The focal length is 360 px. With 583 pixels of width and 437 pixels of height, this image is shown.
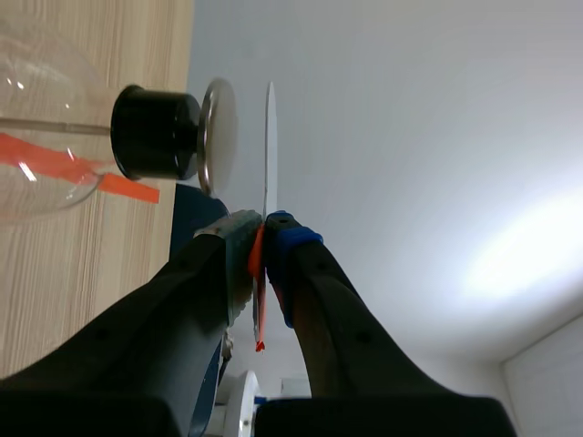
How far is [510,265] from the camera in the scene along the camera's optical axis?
1.596 metres

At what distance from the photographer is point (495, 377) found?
236.7 centimetres

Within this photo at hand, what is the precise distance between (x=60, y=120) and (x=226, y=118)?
0.200 ft

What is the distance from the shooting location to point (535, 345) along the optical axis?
7.028ft

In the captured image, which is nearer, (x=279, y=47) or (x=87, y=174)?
(x=87, y=174)

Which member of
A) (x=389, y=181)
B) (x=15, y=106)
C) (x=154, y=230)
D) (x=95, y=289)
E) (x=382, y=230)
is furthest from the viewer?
(x=382, y=230)

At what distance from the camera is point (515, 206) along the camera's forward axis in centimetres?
131.7

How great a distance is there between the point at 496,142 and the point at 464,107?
0.182 metres

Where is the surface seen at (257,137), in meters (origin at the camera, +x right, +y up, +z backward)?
(-0.126, 0.249, -1.135)

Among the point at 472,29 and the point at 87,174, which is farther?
the point at 472,29

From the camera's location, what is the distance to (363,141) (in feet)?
3.742

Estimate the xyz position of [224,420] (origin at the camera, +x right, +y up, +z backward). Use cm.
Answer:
(-41.8, -117.6, -203.8)

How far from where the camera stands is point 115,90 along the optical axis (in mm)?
343

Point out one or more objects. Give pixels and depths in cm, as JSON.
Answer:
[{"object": "metal cap", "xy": [217, 137], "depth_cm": 13.7}]

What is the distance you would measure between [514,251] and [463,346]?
1.025 metres

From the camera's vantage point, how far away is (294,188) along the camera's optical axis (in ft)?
4.298

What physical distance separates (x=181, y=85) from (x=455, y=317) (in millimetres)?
1955

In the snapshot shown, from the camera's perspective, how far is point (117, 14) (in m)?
0.337
